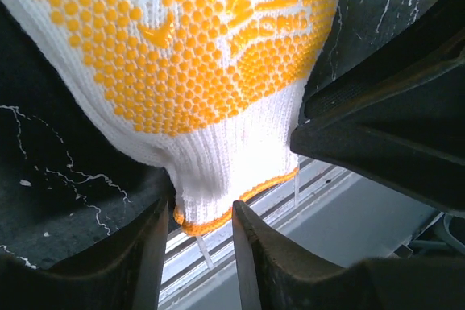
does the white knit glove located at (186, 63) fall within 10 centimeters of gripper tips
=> Yes
